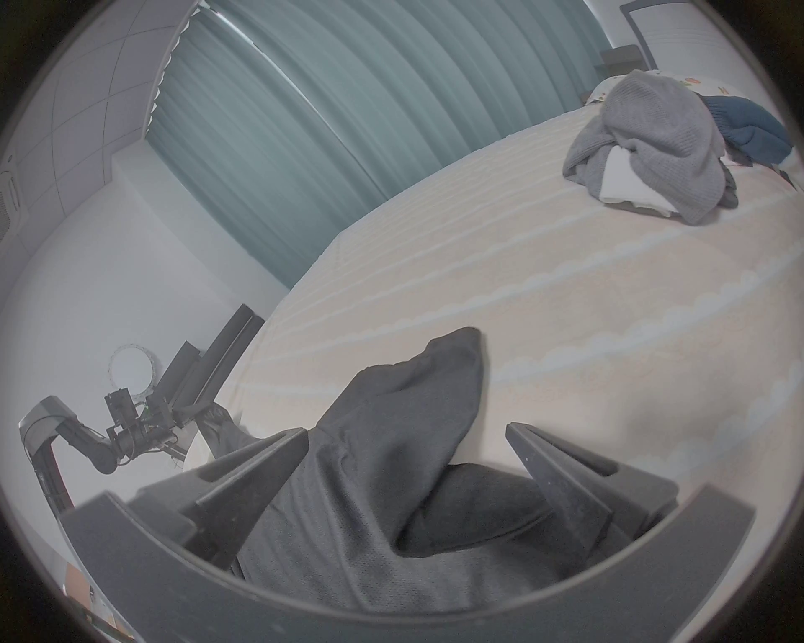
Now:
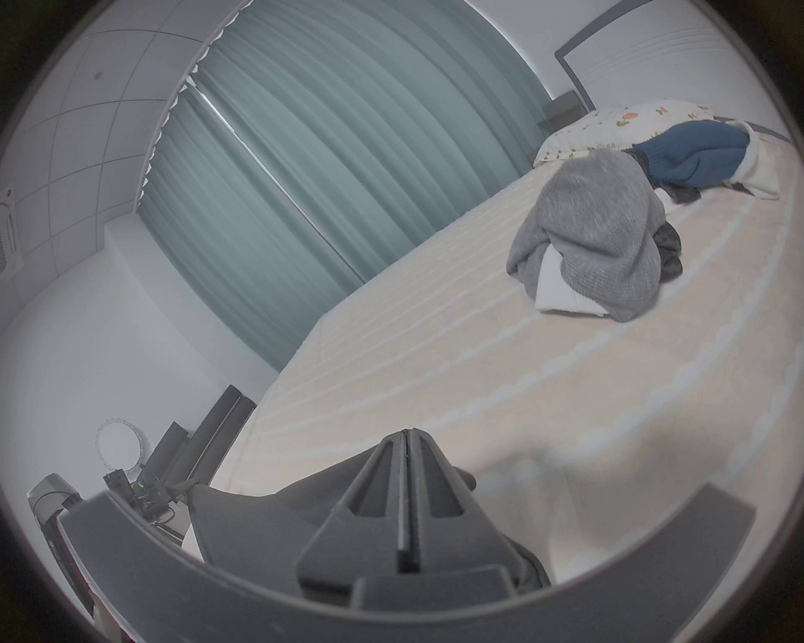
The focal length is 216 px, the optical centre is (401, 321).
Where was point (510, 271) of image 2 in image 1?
[567, 174]
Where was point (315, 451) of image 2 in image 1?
[332, 343]
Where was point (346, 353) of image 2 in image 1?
[368, 255]
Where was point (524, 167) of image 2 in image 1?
[575, 106]
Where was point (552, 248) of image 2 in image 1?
[618, 147]
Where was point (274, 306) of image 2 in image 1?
[291, 223]
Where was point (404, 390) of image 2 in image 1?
[442, 273]
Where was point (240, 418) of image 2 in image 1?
[251, 334]
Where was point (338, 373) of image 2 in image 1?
[360, 272]
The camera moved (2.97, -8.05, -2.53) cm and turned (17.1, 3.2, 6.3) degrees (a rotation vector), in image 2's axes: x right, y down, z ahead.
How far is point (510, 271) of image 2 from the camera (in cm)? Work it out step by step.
In image 1: (567, 174)
Lens distortion: too large to triangulate
Estimated depth ≈ 31.5 cm
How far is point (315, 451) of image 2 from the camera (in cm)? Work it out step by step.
In image 1: (332, 343)
Lens distortion: too large to triangulate
Estimated depth ≈ 32.2 cm
